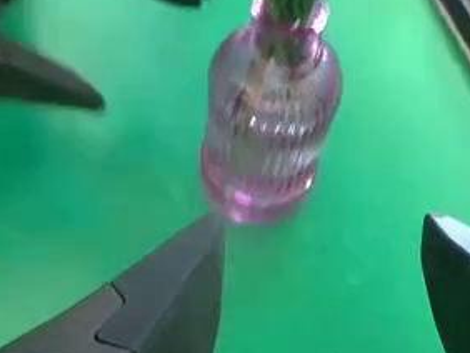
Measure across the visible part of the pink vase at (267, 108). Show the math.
Actual size ≈ 5.5 cm
Edge pixels: (208, 103), (334, 115)
Size in pixels = √((334 - 208)² + (115 - 103)²) = 127 px
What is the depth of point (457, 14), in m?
0.413
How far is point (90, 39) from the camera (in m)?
0.349
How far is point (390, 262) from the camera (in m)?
0.298
